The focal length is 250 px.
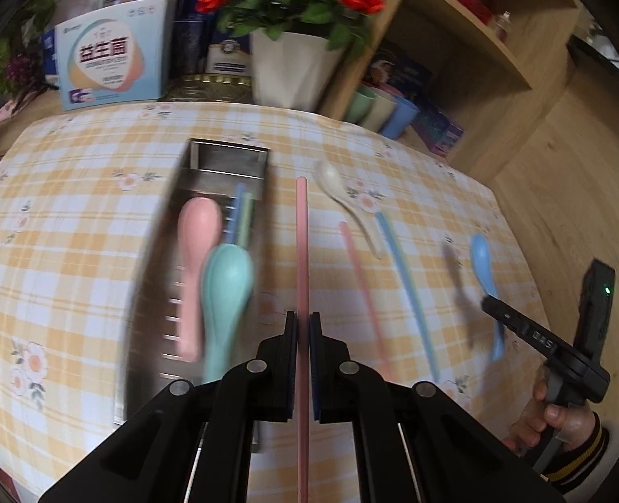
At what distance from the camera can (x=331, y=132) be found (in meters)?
0.401

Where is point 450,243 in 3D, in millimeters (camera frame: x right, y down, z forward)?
(229, -13, 362)

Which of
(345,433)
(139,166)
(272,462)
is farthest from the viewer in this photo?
(139,166)

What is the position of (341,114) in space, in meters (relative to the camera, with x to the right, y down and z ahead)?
(0.060, -0.253, 0.412)

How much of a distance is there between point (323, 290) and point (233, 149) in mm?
183

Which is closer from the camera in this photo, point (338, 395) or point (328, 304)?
point (338, 395)

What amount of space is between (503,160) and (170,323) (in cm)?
82.7

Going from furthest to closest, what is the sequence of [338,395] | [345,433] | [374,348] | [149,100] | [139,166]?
[149,100], [139,166], [374,348], [345,433], [338,395]

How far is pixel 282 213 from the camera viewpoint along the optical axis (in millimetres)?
277

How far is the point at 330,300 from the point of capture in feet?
0.777

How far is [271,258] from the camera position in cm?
24.1

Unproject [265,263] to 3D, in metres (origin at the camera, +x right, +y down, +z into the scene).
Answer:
(-0.041, 0.011, 0.236)

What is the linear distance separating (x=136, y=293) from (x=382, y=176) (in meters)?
0.382

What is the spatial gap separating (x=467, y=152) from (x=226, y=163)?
64.0 centimetres

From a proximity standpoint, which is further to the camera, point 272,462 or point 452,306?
point 452,306

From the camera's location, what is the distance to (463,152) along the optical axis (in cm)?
57.5

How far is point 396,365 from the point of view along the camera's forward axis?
0.220 m

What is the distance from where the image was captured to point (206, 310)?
0.572 ft

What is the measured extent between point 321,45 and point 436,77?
596 mm

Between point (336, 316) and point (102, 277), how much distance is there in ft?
0.739

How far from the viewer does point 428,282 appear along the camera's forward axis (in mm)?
296

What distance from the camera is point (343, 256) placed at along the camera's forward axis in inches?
10.68
